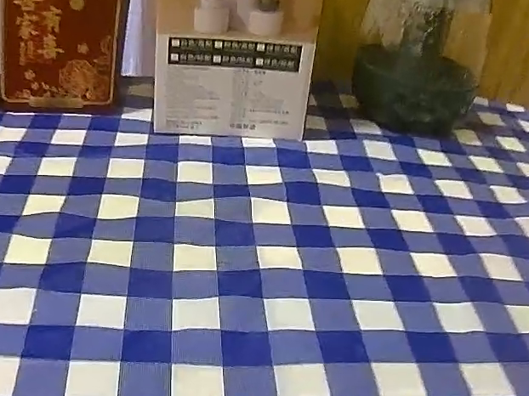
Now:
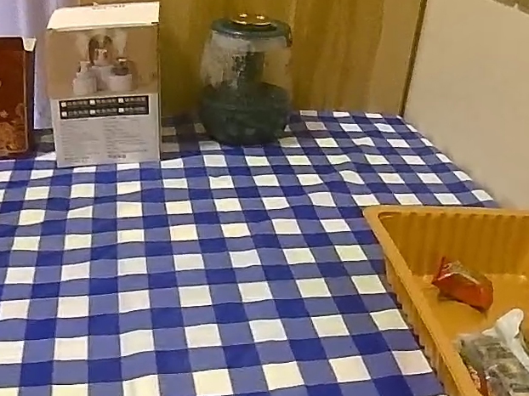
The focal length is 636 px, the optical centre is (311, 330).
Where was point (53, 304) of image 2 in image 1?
[161, 375]
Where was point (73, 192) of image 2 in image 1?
[181, 173]
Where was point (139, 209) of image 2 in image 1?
[286, 213]
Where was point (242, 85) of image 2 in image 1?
[427, 52]
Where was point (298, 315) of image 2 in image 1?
out of view
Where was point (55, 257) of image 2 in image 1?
[160, 283]
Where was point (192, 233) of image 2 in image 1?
[373, 263]
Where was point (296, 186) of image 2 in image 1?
[495, 204]
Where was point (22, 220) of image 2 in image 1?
[103, 210]
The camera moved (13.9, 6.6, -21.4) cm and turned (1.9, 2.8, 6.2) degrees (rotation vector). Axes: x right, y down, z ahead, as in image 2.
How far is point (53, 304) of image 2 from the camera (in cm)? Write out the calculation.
Match in image 1: (161, 375)
Lens distortion: too large to triangulate
Depth by eye ≈ 53.3 cm
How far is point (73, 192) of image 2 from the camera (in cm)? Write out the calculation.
Match in image 1: (181, 173)
Lens distortion: too large to triangulate
Depth by eye ≈ 68.9 cm
